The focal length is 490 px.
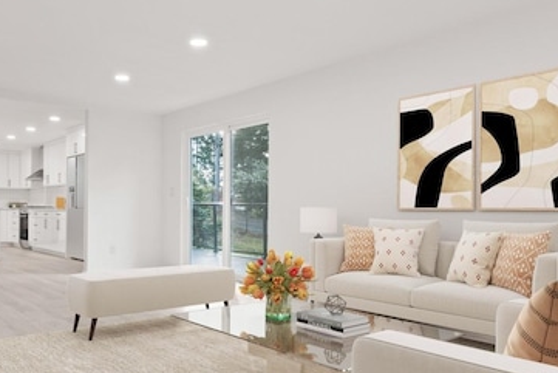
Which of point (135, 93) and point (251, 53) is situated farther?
point (135, 93)

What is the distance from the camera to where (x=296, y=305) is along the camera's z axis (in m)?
3.55

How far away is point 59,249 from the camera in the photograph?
9.26 meters

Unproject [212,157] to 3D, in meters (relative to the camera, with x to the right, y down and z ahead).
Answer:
(-0.96, -0.41, 6.94)

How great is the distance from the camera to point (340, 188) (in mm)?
5067

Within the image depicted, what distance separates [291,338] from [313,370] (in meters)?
0.37

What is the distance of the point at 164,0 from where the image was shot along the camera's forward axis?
11.5ft

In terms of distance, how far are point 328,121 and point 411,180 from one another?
3.84 feet

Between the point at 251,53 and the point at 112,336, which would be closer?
the point at 112,336

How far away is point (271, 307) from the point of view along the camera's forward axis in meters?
2.86

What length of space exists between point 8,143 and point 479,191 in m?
10.3

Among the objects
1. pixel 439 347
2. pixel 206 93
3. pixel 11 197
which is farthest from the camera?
pixel 11 197

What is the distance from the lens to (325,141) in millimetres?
5234

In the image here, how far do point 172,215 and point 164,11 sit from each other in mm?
4194

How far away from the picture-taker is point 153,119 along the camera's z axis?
25.0ft

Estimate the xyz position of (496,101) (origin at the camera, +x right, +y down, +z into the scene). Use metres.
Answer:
(1.65, -0.64, 4.03)

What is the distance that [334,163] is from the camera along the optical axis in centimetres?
513

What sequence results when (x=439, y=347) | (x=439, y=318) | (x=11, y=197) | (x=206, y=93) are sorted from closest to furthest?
(x=439, y=347) → (x=439, y=318) → (x=206, y=93) → (x=11, y=197)

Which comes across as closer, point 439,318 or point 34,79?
point 439,318

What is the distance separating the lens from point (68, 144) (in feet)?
29.5

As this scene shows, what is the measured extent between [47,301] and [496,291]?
4127mm

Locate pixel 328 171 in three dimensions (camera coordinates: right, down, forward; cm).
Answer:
(49, -15, 518)

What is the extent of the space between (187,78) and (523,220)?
365cm
